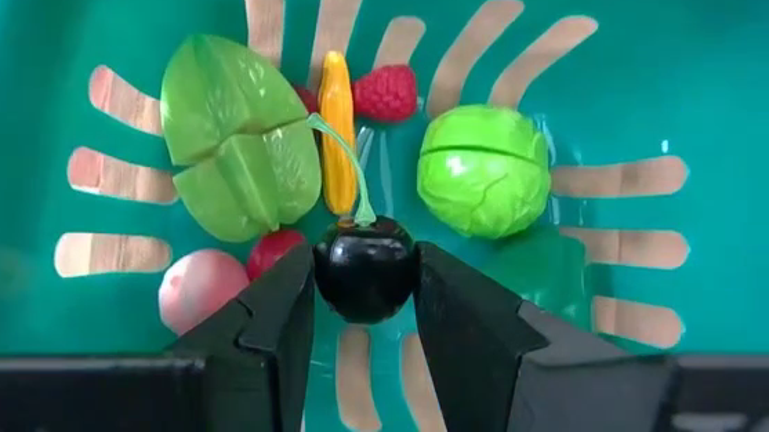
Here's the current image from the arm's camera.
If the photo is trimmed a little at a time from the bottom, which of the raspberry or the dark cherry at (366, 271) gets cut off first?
the dark cherry
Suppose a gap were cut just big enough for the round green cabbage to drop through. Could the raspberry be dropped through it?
yes
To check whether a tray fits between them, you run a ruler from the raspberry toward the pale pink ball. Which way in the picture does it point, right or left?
left
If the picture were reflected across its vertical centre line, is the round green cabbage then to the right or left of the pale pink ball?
left
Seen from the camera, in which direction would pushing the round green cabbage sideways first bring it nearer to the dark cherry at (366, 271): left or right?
left
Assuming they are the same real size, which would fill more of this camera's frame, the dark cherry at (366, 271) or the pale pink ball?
the dark cherry
